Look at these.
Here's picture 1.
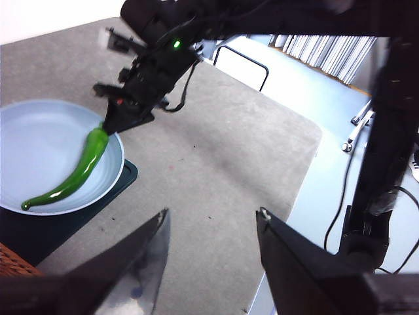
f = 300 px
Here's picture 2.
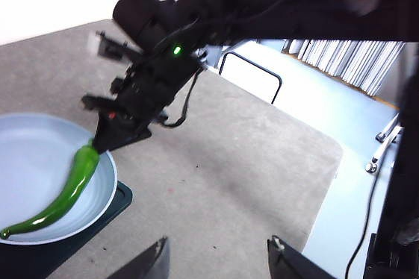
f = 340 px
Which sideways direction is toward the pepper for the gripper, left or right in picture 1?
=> left
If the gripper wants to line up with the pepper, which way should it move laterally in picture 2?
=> left
